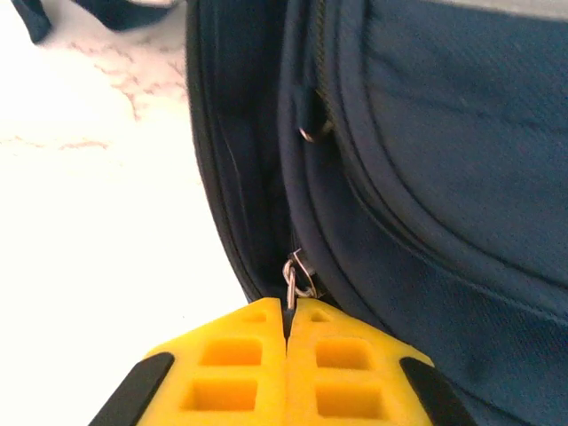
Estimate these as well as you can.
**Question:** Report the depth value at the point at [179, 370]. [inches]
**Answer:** approximately 2.4 in

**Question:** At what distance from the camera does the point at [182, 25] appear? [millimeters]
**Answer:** approximately 170 mm

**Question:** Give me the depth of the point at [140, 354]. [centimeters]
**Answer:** approximately 20.4 cm

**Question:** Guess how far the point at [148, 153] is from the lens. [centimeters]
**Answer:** approximately 18.3 cm

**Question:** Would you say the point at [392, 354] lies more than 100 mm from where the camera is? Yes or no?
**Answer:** no

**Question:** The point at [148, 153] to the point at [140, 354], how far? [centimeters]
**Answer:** approximately 11.8 cm

